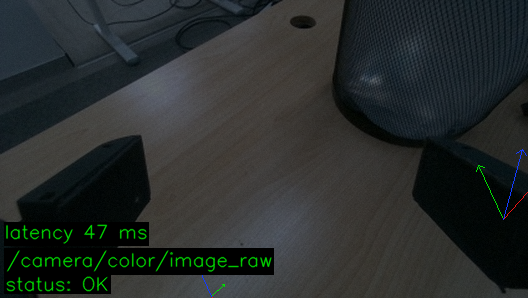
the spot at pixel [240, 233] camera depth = 26.9 cm
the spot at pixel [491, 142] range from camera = 33.3 cm
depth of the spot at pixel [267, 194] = 29.5 cm
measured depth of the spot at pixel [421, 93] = 27.9 cm
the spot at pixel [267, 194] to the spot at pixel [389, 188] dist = 13.5 cm
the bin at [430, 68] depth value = 25.8 cm
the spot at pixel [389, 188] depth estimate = 29.7 cm
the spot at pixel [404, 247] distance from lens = 25.9 cm
